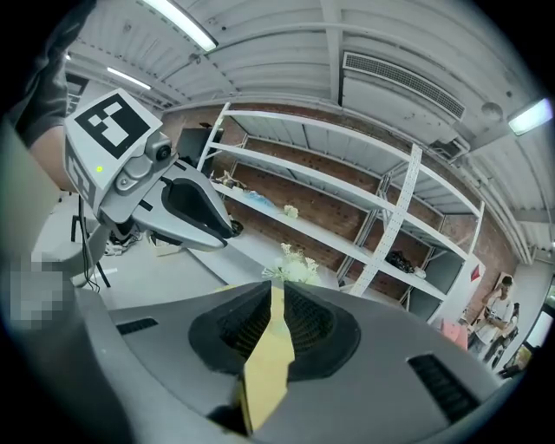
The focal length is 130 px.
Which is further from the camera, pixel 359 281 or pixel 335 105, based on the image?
pixel 335 105

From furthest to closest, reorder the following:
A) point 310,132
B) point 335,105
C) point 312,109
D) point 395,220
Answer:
1. point 312,109
2. point 335,105
3. point 310,132
4. point 395,220

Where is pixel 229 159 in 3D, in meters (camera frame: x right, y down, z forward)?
(-0.793, -0.995, 1.976)

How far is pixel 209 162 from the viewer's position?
1.523 metres

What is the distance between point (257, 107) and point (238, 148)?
1357 millimetres

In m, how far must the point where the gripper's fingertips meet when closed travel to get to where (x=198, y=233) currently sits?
0.085

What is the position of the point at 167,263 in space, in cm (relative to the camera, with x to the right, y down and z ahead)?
(-129.7, 50.7, 124.3)

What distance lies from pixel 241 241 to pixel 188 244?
1.221 meters

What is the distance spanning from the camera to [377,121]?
1.128 metres

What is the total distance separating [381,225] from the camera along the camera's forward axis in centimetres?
133.7

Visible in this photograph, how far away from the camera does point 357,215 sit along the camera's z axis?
1446 mm

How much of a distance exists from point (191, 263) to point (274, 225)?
1203 millimetres

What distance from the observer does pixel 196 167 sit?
1657 mm

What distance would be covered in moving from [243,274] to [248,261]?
0.297 m

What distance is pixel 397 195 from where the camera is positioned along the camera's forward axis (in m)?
1.254

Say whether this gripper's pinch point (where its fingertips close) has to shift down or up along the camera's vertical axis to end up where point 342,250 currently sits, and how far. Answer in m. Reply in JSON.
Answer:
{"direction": "down", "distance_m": 0.170}

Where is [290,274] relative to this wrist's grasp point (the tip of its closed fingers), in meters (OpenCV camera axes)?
(0.043, 0.102, 0.252)

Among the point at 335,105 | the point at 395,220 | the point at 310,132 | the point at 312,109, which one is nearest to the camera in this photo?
the point at 395,220

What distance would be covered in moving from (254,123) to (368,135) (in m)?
1.456

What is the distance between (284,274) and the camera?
1.201 ft

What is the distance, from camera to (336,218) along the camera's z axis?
5.030 feet

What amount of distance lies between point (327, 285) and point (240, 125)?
2.184 meters

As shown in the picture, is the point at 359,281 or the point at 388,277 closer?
the point at 359,281

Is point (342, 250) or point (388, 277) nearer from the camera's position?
point (342, 250)

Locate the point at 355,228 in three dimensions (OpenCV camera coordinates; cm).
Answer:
(95.9, 10.0, 146.4)

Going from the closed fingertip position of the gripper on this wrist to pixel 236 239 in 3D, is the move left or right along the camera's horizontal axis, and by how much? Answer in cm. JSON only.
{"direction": "left", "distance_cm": 41.2}

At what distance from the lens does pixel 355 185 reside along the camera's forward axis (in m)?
1.421
